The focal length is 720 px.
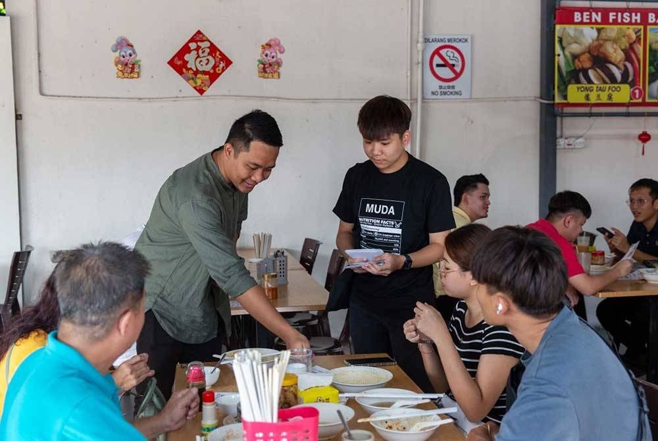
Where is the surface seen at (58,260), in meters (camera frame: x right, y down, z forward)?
(-0.59, 0.09, 1.58)

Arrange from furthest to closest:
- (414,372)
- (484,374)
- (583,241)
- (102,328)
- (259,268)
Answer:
(583,241) → (259,268) → (414,372) → (484,374) → (102,328)

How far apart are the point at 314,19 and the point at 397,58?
71 centimetres

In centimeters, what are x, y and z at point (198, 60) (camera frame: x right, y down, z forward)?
(-97, -119, 534)

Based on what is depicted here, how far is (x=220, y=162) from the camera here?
2609 millimetres

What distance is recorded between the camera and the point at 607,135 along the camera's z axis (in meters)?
5.82

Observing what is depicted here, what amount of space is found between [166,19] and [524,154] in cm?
297

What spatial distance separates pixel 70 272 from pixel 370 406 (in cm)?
92

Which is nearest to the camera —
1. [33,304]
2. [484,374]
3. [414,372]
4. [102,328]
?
[102,328]

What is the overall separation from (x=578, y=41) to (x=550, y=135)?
752 millimetres

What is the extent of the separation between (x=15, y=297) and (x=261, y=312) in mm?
2938

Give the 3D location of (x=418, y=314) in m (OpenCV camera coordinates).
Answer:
(0.28, 0.29, 2.24)

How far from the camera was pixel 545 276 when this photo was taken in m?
1.57

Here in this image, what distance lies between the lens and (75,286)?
1430 mm

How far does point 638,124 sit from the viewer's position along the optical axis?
585cm

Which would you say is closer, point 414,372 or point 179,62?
point 414,372

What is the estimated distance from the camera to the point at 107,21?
5215mm

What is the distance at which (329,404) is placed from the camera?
1.96m

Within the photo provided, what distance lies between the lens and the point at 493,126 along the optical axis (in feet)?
18.8

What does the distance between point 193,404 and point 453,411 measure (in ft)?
2.26

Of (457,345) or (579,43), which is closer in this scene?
(457,345)

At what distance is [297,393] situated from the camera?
191 centimetres

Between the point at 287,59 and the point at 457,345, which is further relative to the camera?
the point at 287,59
